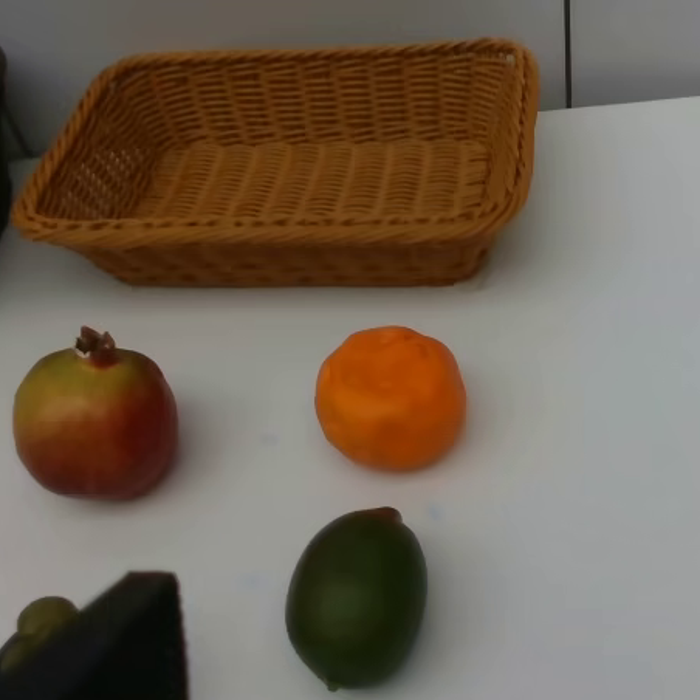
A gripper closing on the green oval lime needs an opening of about 6 cm.
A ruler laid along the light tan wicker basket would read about 30 cm.
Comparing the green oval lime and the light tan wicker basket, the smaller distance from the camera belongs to the green oval lime.
